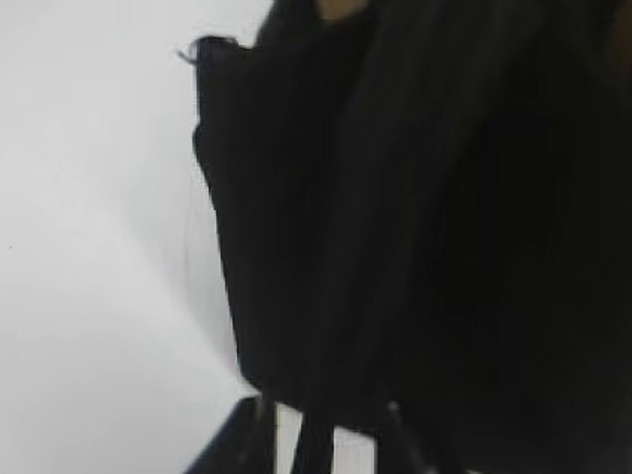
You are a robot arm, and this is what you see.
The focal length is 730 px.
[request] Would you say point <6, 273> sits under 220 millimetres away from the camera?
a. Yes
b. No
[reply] b.
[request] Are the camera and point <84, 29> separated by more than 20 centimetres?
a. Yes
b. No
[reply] a.
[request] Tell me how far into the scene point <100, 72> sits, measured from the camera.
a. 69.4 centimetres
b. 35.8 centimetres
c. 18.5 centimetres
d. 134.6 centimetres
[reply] b.
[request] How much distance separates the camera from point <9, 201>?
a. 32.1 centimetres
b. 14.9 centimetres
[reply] a.
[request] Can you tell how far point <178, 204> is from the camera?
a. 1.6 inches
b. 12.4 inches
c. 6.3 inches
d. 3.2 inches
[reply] b.
